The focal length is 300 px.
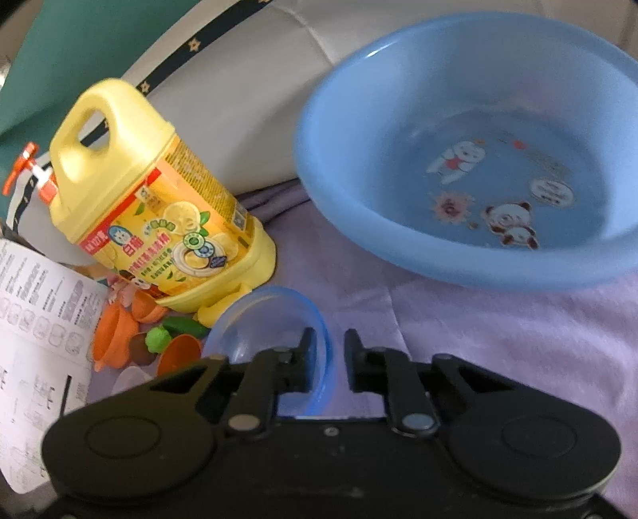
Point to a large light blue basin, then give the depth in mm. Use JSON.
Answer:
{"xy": [479, 152], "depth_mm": 224}

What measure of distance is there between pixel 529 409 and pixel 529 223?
170mm

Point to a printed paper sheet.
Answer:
[36, 319]

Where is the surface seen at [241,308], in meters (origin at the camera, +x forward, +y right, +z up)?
(0.179, -0.056, -0.028)

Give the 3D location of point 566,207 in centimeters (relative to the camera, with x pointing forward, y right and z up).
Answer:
(16.6, 17.6, 4.2)

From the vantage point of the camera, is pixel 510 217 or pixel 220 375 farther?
pixel 510 217

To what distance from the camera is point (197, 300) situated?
265 mm

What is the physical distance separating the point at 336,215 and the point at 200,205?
12.0 cm

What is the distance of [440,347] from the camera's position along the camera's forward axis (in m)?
0.168

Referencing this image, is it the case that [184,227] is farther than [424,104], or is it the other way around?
[424,104]

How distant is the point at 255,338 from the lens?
178mm

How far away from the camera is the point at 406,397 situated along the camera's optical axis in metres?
0.065

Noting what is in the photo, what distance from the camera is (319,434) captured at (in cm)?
5.3

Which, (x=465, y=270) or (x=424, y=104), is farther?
(x=424, y=104)

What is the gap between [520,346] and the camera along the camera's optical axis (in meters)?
0.143

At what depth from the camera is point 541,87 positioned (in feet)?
0.595

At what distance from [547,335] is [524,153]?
15.8 centimetres

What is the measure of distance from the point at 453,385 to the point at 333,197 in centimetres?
9.8

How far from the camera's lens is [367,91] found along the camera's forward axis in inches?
8.63
